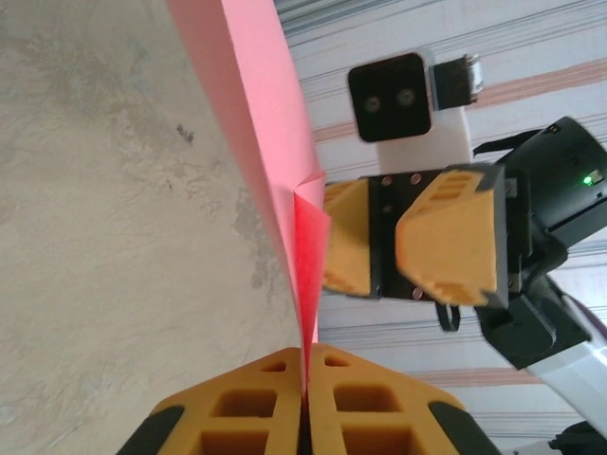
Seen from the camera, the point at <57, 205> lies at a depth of 25 centimeters.
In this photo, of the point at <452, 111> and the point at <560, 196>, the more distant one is the point at <560, 196>.
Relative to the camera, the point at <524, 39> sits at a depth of 63 centimeters.
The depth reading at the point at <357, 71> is 19 centimeters.
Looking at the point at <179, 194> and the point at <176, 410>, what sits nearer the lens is the point at <176, 410>.
